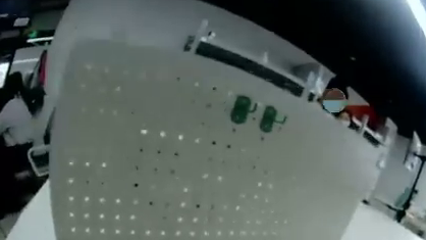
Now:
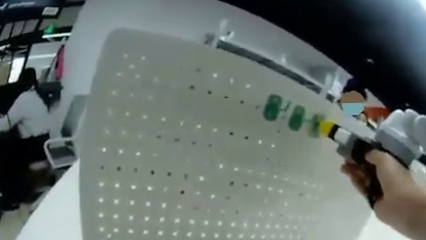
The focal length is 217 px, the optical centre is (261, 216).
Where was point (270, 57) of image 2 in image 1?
[251, 58]
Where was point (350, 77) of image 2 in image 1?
[333, 75]
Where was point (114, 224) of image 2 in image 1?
[87, 237]
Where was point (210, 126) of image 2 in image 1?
[176, 133]
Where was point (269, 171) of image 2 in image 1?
[241, 176]
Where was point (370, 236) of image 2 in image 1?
[354, 237]
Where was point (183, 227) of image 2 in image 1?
[156, 238]
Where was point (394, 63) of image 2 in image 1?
[378, 61]
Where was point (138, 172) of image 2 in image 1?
[105, 184]
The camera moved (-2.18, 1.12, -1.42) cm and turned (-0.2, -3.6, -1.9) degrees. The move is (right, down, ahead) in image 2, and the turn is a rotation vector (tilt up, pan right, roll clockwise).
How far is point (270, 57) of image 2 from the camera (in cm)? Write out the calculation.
Match in image 1: (251, 58)
Lens distortion: too large to triangulate
Depth by eye ≈ 193.3 cm
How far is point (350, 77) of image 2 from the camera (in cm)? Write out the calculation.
Match in image 1: (333, 75)
Lens distortion: too large to triangulate
Depth by eye ≈ 307.5 cm
